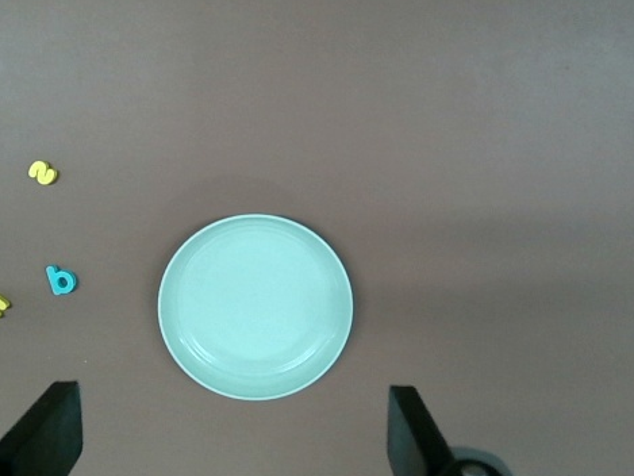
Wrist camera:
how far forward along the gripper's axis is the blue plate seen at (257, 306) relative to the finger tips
About 38.1 centimetres

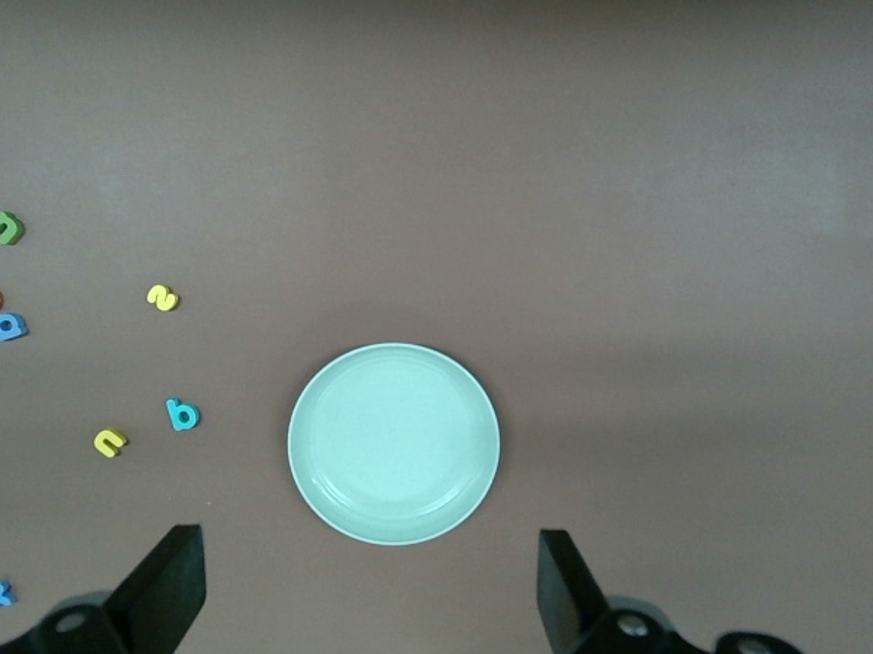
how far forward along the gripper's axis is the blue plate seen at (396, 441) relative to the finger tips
About 38.1 centimetres

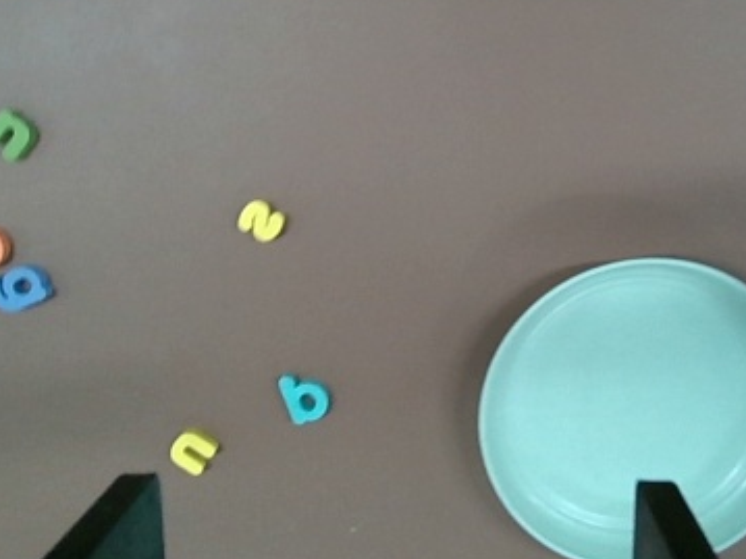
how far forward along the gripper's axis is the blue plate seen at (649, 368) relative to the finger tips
About 32.3 centimetres

